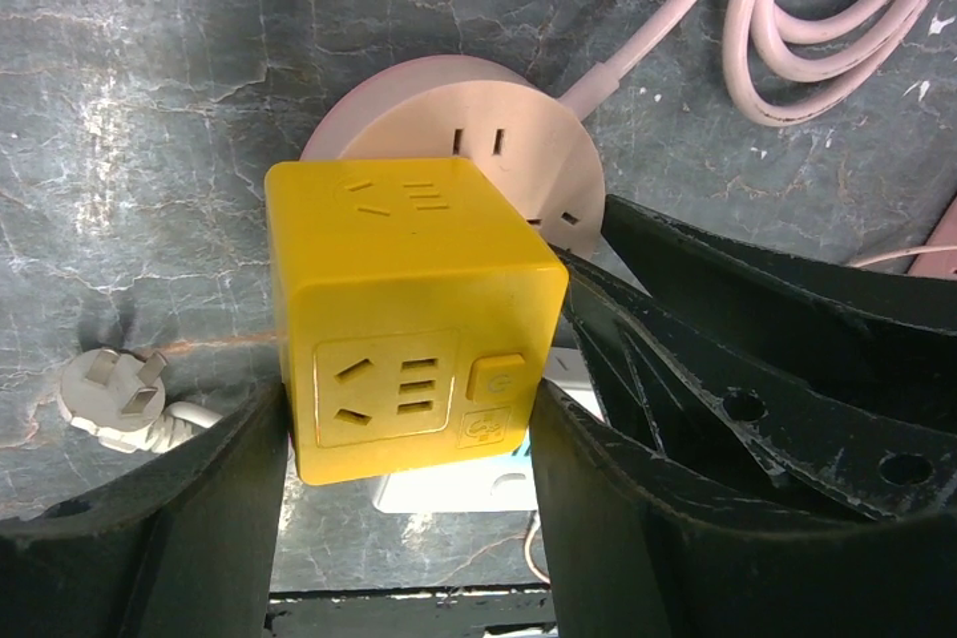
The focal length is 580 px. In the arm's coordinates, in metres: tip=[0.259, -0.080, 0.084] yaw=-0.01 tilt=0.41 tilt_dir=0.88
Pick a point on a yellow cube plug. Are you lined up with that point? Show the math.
Yellow cube plug: pixel (419, 278)
Where the gripper would land: (410, 392)
Gap right in the image ≈ -0.002 m
Gap up in the image ≈ 0.044 m
Image right, in the arm's axes = (cos(yaw), sin(yaw)) = (cos(-0.01), sin(-0.01)) = (1.000, -0.010)
Image up, in the arm's axes = (-sin(yaw), cos(yaw)) = (0.010, 1.000)
Move = gap right * image right + gap up * image up = -0.002 * (1.000, -0.010) + 0.044 * (0.010, 1.000) = (-0.002, 0.044) m
Goal = tip + move = (0.259, -0.080) + (-0.002, 0.044) = (0.257, -0.036) m
Length of the move = sqrt((-0.002)^2 + 0.044^2) = 0.044 m
Lined up (within 0.02 m)? 0.044 >= 0.02, so no
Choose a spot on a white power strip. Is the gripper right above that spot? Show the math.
White power strip: pixel (485, 484)
Where the gripper would land: (410, 392)
Gap right in the image ≈ 0.046 m
Gap up in the image ≈ -0.101 m
Image right, in the arm's axes = (cos(yaw), sin(yaw)) = (cos(-0.01), sin(-0.01)) = (1.000, -0.010)
Image up, in the arm's axes = (-sin(yaw), cos(yaw)) = (0.010, 1.000)
Move = gap right * image right + gap up * image up = 0.046 * (1.000, -0.010) + (-0.101) * (0.010, 1.000) = (0.045, -0.101) m
Goal = tip + move = (0.259, -0.080) + (0.045, -0.101) = (0.304, -0.181) m
Length of the move = sqrt(0.045^2 + (-0.101)^2) = 0.111 m
Lined up (within 0.02 m)? 0.111 >= 0.02, so no
